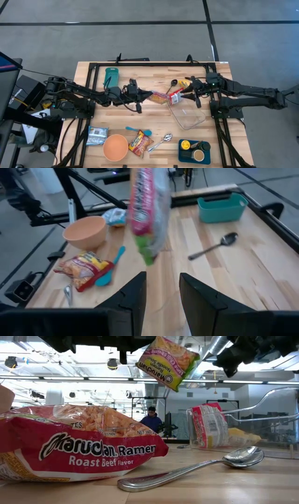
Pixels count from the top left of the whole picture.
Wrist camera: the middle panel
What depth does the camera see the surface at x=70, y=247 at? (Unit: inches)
22.7
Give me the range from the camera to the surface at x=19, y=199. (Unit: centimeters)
64.8
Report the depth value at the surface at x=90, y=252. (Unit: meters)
0.466
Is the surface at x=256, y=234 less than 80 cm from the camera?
Yes.
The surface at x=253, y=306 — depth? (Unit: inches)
12.2
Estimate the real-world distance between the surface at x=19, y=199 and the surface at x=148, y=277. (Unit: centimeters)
67.7
